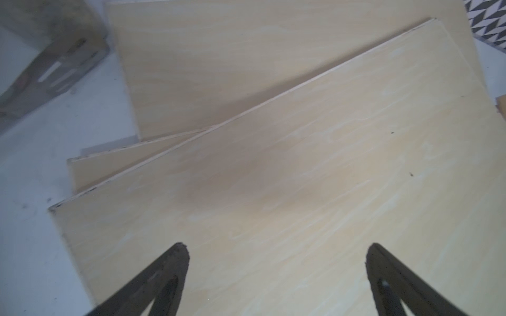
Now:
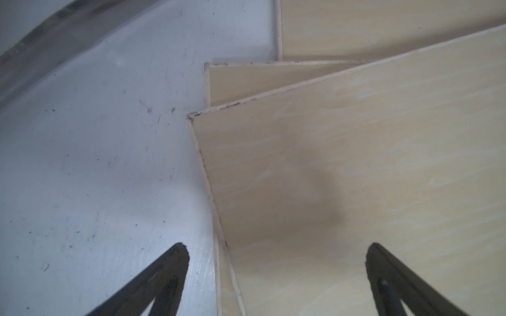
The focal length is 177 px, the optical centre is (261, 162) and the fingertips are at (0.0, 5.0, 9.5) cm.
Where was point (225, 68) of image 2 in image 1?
[86, 159]
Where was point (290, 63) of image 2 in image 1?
[143, 143]
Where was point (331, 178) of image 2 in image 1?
[183, 225]
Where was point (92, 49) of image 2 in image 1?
out of view
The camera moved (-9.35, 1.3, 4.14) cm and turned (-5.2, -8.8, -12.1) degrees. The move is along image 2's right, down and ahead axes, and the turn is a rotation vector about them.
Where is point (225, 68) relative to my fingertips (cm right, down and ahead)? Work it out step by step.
Same point in image 1: (86, 159)
Lens distortion: small
Corrected for the turn = (86, 159) rotated by (5.2, 8.8, 12.1) degrees = (136, 114)
Disparity in x = 136 − 225 = -89 px
Pixels from centre = 136 − 261 = -125 px
Depth = (focal length × move right − pixels from centre × move ahead) ÷ disparity = (177 × (-9.35) − (-125) × 4.14) ÷ (-89) = (-1654.95 − (-517.5)) ÷ (-89) = -1137.45 ÷ (-89) = 12.8 cm
Right of the camera ≈ -2.6 cm
Down from the camera ≈ -6.5 cm
Offset = (right, down, depth) − fingertips = (-2.6, -6.5, 12.8) − (0.0, 5.0, 9.5) = (-2.6, -11.5, 3.3) cm
Between the fingers? no
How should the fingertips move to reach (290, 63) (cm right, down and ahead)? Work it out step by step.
Same point in image 1: (143, 143)
Lens distortion: small
Corrected for the turn = (143, 143) rotated by (5.2, 8.8, 12.1) degrees = (185, 109)
Disparity in x = 185 − 290 = -105 px
Pixels from centre = 185 − 261 = -76 px
Depth = (focal length × move right − pixels from centre × move ahead) ÷ disparity = (177 × (-9.35) − (-76) × 4.14) ÷ (-105) = (-1654.95 − (-314.64)) ÷ (-105) = -1340.31 ÷ (-105) = 12.8 cm
Right of the camera ≈ 2.1 cm
Down from the camera ≈ -6.7 cm
Offset = (right, down, depth) − fingertips = (2.1, -6.7, 12.8) − (0.0, 5.0, 9.5) = (2.1, -11.7, 3.3) cm
Between the fingers? no
